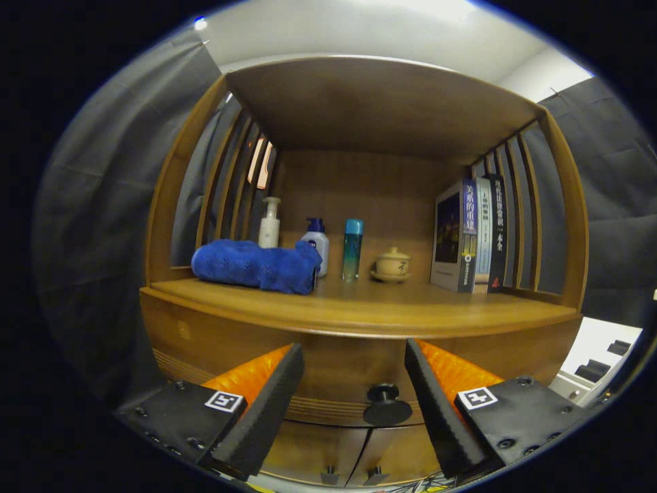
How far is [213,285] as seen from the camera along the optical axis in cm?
25.8

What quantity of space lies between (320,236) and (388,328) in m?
0.33

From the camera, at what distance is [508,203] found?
1.101 feet

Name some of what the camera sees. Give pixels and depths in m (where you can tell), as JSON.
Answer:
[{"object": "round dark knob", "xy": [384, 404]}, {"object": "small lidded cup", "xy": [393, 265], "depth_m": 0.442}, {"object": "wooden countertop", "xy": [389, 311], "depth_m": 0.213}, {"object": "teal bottle", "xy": [352, 249], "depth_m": 0.463}, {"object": "folded blue towel", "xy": [256, 266], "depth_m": 0.256}, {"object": "blue cap", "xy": [315, 224], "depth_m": 0.479}]

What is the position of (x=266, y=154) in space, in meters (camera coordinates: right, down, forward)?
(-0.158, -0.259, 0.496)

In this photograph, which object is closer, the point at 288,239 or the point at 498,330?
the point at 498,330

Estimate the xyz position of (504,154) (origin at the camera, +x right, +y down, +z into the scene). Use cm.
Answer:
(38.1, -24.7, 34.4)

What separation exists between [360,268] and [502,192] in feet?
1.26

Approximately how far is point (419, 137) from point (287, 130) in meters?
0.31

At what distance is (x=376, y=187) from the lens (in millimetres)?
541

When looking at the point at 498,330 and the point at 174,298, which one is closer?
the point at 498,330

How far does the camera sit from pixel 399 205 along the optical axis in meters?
0.53

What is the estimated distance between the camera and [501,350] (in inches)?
5.82

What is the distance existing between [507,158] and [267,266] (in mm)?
510

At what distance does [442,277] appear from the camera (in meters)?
0.43

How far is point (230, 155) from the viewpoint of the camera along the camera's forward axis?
35.3 cm

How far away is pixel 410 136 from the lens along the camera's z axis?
16.79 inches

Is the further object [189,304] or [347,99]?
[347,99]
